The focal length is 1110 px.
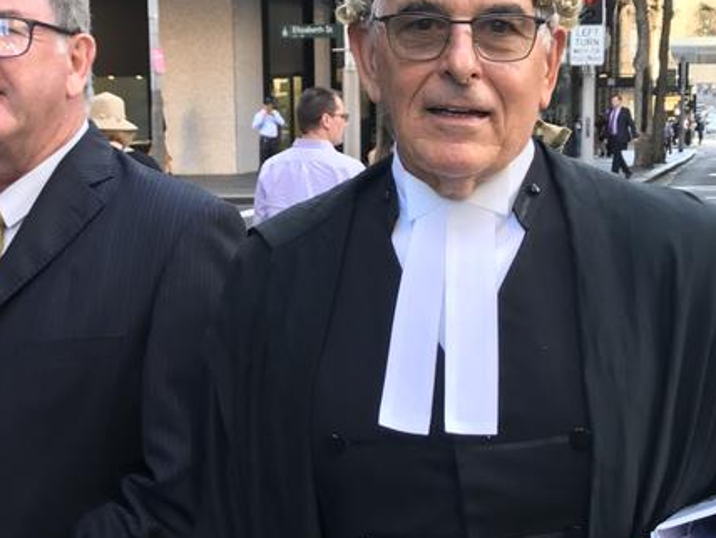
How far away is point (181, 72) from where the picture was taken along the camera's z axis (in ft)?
81.6

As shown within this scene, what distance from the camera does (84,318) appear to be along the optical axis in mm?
1925

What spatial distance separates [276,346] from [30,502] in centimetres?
56

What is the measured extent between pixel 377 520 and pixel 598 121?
135ft

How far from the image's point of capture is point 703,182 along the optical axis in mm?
28257

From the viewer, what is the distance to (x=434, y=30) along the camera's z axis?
1.63m

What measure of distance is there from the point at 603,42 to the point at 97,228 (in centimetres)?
1541

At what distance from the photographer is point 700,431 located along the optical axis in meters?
1.63

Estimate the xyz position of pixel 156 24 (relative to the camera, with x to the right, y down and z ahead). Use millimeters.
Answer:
(-3742, -4557, 20420)

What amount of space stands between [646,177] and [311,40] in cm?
972

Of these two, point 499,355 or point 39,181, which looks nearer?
point 499,355

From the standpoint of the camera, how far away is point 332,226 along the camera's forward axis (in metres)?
1.78

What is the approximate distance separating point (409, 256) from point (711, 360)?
1.50 feet

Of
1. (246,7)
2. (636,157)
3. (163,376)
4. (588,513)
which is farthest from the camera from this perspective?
(636,157)

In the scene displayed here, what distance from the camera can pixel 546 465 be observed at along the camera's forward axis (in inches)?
64.0

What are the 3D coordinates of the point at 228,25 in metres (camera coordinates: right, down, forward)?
(-2.88, -5.41, 24.51)

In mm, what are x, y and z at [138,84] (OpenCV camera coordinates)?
(-4969, -4180, 24846)

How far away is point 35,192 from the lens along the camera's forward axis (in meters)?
2.04

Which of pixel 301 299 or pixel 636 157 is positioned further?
pixel 636 157

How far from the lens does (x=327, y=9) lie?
77.7ft

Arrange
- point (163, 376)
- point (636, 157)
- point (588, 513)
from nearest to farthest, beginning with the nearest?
1. point (588, 513)
2. point (163, 376)
3. point (636, 157)

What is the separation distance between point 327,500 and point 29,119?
870 mm

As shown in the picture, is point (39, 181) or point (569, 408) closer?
point (569, 408)
